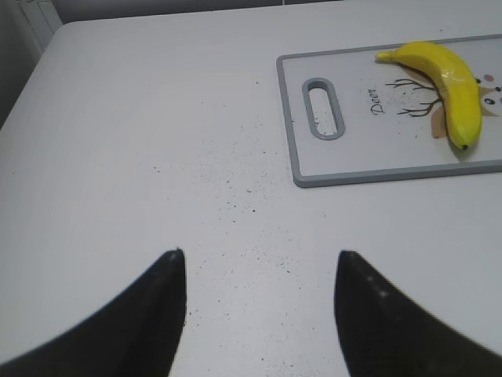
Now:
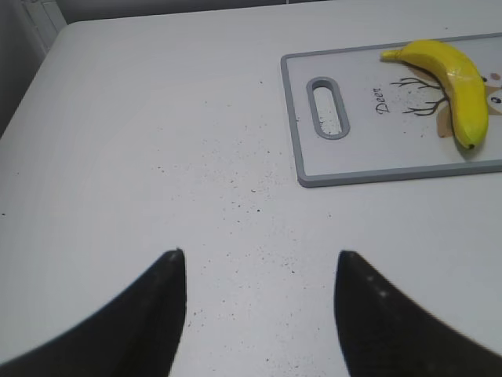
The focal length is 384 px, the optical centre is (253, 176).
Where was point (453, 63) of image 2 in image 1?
[447, 64]
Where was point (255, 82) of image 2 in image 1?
[251, 82]
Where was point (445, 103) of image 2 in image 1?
[439, 104]
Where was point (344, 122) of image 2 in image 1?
[339, 122]
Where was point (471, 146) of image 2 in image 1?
[465, 147]
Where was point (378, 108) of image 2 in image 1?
[373, 109]
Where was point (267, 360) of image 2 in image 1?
[262, 359]
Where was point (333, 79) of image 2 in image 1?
[329, 80]
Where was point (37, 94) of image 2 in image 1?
[32, 94]
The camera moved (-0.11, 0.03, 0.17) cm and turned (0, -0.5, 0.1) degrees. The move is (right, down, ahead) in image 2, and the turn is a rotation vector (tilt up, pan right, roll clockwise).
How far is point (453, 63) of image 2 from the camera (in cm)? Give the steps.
Same point in image 1: (447, 64)
Lens distortion: small
Without the rotation = (447, 64) rotated by (0, 0.5, -0.1) degrees = (451, 63)
Shift in x = 451 - 453 = -2 px, too small to triangulate
Depth by eye ≈ 45.3 cm
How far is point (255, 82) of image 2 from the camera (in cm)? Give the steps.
Same point in image 1: (251, 82)
Lens distortion: small
Without the rotation = (251, 82) rotated by (0, 0.5, -0.1) degrees = (254, 82)
Shift in x = 254 - 255 = -1 px, too small to triangulate
Depth by eye ≈ 52.3 cm
